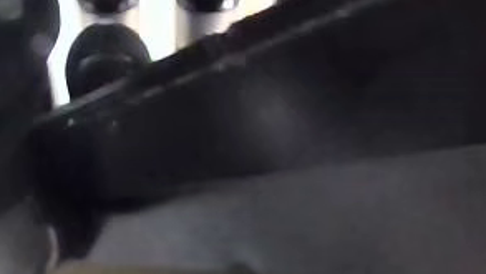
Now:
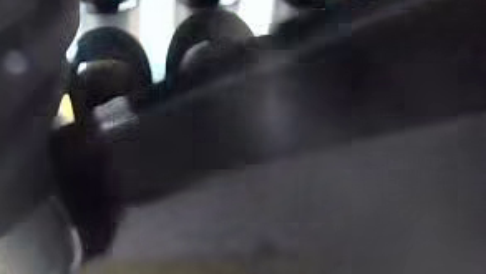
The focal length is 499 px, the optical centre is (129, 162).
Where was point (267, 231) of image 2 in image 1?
moved
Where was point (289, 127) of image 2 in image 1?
moved
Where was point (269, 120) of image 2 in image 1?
moved
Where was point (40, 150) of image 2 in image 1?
on the gripper
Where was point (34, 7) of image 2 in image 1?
on the gripper
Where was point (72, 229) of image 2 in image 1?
on the gripper
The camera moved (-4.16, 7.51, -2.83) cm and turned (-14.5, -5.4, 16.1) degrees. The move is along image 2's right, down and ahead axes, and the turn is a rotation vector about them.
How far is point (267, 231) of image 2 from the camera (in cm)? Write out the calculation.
Match in image 1: it moved, so can't triangulate
Estimated depth ≈ 8.8 cm
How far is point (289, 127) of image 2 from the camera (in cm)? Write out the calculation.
Match in image 1: it moved, so can't triangulate
Estimated depth ≈ 8.2 cm
